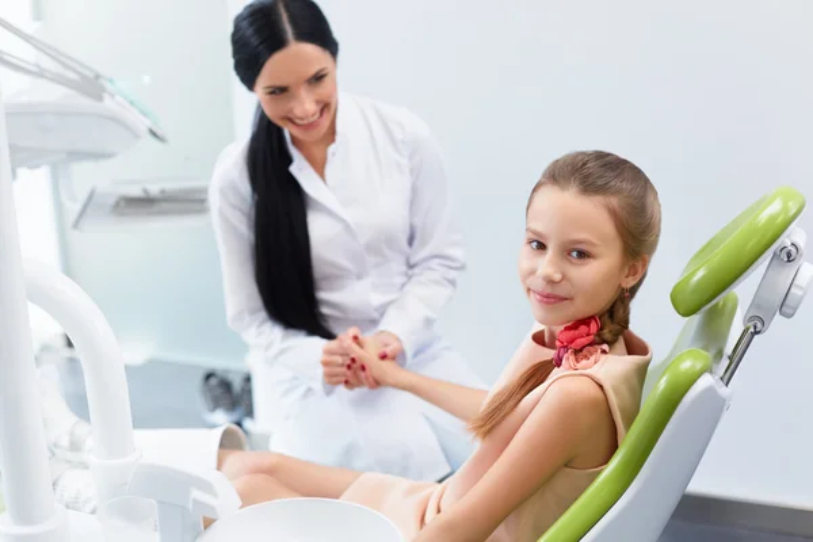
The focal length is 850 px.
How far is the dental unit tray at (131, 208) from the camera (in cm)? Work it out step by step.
Endpoints: (78, 210), (208, 198)
Real size ≈ 36.7 cm
Size in pixels = √((208 - 78)² + (210 - 198)²) = 131 px
Distance = focal length · real size / size in pixels = 850 · 36.7 / 131 = 238.1 cm
